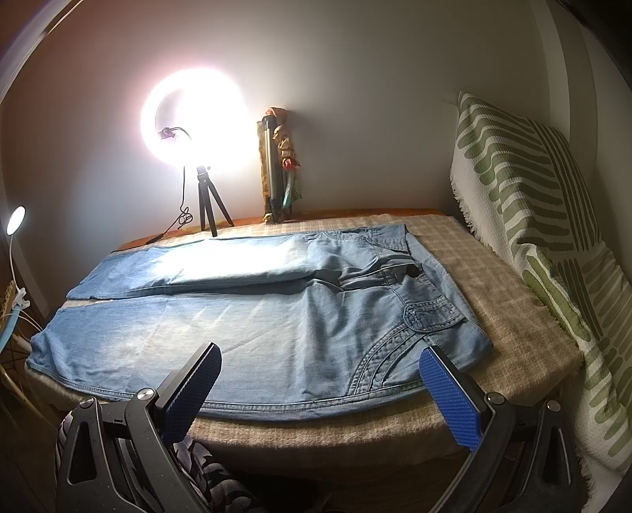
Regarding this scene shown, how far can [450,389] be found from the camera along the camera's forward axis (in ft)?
0.253

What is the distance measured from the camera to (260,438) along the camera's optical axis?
0.649 ft

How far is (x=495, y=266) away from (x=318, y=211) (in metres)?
0.511

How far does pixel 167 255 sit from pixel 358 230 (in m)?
0.493

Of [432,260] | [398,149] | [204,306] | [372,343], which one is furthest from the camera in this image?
[398,149]

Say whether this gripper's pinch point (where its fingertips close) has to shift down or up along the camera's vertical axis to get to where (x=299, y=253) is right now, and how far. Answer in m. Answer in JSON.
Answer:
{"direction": "up", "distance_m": 0.075}

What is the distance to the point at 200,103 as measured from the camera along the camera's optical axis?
1.501 feet

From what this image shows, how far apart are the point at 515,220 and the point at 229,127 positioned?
769 mm

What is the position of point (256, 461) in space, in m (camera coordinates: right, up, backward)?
(-0.065, -0.198, -0.192)

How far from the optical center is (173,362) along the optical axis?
0.271m

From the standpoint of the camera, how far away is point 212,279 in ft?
1.302

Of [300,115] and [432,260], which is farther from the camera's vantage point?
[300,115]

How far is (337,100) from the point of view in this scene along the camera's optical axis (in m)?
0.547

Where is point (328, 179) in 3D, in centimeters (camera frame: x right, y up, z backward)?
(2.9, 27.0, -67.6)

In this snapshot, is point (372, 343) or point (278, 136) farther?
point (278, 136)

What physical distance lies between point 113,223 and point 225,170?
48.1 centimetres

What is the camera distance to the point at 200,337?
314mm

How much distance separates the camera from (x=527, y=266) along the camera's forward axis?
1.255 ft

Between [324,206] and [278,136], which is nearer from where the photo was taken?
[278,136]

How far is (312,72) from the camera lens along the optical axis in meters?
0.492

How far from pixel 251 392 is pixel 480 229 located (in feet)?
2.109

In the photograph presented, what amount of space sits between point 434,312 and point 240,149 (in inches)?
24.45

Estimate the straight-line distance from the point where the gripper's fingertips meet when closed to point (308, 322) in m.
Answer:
0.201

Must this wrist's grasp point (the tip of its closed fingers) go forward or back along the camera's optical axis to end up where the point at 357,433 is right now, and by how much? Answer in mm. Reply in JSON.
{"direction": "forward", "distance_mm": 68}

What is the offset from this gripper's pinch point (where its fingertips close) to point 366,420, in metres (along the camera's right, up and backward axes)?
(0.047, -0.111, -0.077)

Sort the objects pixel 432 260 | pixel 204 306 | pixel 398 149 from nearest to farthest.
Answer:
pixel 204 306 → pixel 432 260 → pixel 398 149

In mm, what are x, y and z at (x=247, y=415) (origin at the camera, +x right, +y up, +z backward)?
(-76, -152, -218)
